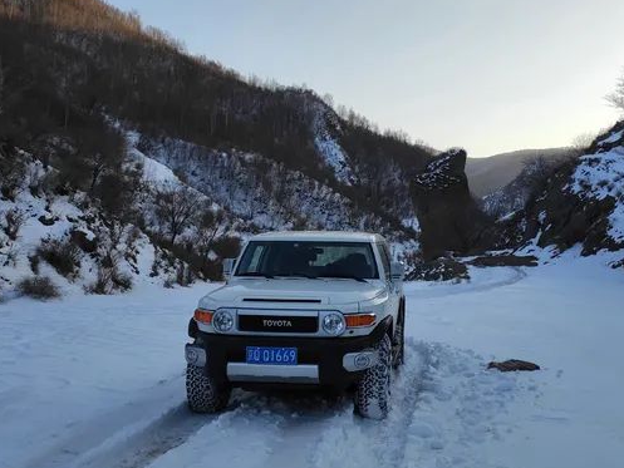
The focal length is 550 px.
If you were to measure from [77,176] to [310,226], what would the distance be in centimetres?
4446

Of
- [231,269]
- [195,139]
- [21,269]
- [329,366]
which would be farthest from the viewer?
[195,139]

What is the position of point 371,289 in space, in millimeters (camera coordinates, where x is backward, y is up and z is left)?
(-5904, -594, -643)

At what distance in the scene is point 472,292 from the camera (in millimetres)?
19393

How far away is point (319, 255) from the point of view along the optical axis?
6794 mm

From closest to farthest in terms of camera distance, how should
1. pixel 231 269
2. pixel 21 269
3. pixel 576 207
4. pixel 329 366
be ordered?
pixel 329 366 < pixel 231 269 < pixel 21 269 < pixel 576 207

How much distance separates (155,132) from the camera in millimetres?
67178

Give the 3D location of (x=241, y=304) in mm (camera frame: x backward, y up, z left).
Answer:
(-5389, -669, 662)

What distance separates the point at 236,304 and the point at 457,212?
66.8m

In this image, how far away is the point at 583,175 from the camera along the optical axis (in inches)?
1338

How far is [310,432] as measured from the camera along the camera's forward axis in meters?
5.11

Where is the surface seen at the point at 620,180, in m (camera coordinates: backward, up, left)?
(-30.00, 3.11, -17.91)

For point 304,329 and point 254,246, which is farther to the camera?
point 254,246

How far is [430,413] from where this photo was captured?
5.60 metres

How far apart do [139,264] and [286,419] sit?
13811mm

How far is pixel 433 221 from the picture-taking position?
2699 inches

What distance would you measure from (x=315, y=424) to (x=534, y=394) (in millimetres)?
2559

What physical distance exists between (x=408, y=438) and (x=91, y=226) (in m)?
14.8

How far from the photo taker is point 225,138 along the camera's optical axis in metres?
75.2

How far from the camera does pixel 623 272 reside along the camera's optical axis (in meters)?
22.0

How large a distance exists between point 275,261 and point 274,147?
73989 millimetres

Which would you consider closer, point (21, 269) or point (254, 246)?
point (254, 246)
